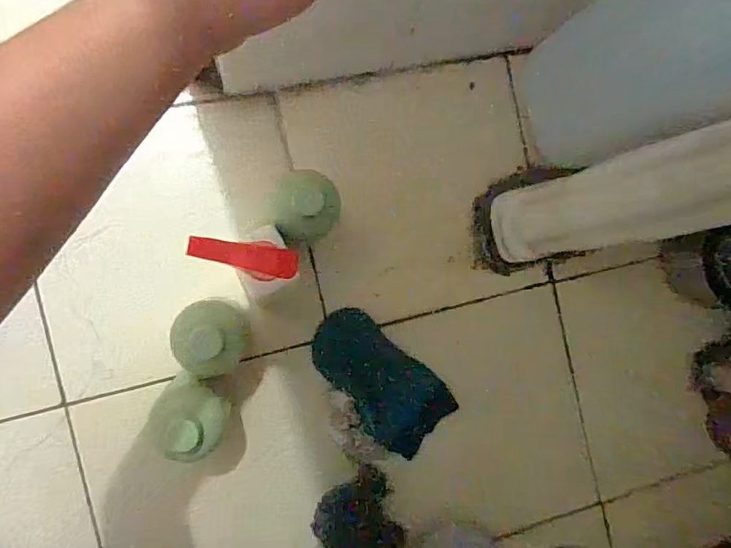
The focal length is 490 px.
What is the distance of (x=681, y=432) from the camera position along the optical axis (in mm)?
575

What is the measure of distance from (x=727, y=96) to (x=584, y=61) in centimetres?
15.7

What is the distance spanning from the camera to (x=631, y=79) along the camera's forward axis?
48.7 cm

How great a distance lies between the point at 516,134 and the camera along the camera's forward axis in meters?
0.642

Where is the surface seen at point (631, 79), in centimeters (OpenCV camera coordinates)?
(25.8, -19.0, 48.7)

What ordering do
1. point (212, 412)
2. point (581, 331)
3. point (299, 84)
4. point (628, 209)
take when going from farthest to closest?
point (581, 331) → point (299, 84) → point (628, 209) → point (212, 412)

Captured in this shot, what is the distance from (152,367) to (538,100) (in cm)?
55.4

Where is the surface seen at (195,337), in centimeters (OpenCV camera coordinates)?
(-15.2, 5.6, 42.6)

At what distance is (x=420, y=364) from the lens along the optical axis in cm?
59.5

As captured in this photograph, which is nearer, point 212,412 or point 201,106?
point 212,412

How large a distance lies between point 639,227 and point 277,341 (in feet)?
1.313

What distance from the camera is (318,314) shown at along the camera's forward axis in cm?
58.2

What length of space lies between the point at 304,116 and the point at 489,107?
24.0 cm

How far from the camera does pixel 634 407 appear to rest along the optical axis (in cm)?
61.3

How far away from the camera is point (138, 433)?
1.785 ft

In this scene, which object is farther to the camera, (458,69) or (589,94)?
(458,69)

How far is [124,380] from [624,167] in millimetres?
571

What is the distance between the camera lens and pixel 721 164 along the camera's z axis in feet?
1.388

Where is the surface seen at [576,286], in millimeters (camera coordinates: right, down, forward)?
(268, 16, 633)

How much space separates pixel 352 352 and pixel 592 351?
1.029 feet

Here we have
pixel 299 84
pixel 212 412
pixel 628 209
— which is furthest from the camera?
pixel 299 84

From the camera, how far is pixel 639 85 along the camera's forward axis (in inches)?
18.93

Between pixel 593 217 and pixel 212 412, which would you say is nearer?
pixel 212 412
